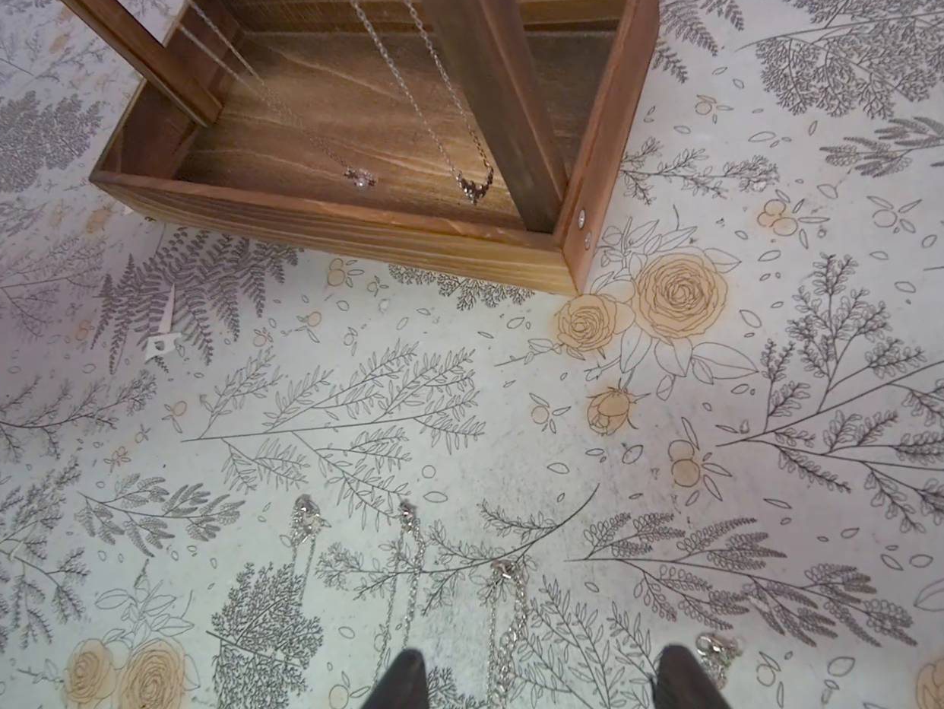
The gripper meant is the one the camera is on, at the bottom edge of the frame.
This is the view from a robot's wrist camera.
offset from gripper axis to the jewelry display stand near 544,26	right: 0.0cm and up: 12.9cm
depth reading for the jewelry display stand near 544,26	26.4cm
